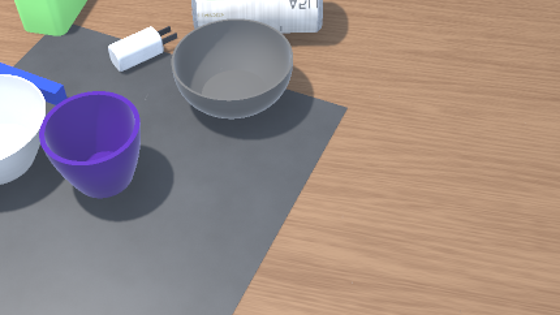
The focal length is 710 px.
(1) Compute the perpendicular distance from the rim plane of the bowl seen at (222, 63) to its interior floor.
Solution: 4.2 centimeters
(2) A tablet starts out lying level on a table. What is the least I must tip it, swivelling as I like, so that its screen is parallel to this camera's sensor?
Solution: 40 deg
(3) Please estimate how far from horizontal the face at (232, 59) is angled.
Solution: 44 deg
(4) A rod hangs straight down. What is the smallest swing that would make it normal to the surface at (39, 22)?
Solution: 90 deg
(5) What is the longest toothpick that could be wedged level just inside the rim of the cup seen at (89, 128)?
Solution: 7.1 centimeters
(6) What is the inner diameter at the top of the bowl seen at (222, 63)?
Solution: 10.2 centimeters
